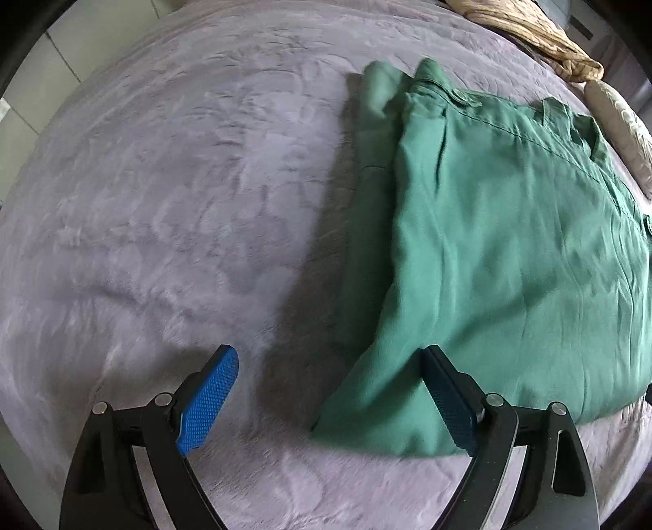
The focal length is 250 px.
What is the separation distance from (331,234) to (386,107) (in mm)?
105

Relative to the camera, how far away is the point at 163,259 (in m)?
0.111

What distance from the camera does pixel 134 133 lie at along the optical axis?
131 mm

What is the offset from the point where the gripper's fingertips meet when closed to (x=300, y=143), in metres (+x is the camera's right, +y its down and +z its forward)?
(-0.016, -0.114, 0.003)

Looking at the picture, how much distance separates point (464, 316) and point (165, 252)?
0.532ft

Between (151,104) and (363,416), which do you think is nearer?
(363,416)

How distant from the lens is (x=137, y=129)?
5.18 inches

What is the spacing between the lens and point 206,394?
6.9 centimetres

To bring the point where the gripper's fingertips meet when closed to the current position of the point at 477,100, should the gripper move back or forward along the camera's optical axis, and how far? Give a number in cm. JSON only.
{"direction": "forward", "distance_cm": 2.9}

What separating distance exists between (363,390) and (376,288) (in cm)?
4.6

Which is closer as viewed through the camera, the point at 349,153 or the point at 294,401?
the point at 294,401

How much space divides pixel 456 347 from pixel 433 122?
5.60 inches

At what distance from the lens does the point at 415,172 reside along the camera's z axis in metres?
0.117

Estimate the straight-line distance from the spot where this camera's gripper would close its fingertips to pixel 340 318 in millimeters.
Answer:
24

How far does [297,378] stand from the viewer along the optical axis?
0.354 ft

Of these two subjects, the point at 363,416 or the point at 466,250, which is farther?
the point at 466,250

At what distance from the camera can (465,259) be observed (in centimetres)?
12.3

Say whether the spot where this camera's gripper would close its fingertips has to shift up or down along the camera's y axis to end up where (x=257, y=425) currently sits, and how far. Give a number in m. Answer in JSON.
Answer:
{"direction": "down", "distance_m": 0.035}

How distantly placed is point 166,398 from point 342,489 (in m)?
0.090

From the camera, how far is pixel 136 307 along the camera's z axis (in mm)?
106

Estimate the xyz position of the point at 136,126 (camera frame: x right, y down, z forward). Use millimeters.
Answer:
(-157, -124, 133)

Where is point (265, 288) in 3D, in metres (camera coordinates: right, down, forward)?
(-0.028, 0.005, 0.114)

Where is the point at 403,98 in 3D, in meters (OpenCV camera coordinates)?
(0.056, -0.132, 0.146)

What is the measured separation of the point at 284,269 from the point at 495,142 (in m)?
0.188

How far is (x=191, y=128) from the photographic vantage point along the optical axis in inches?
5.15
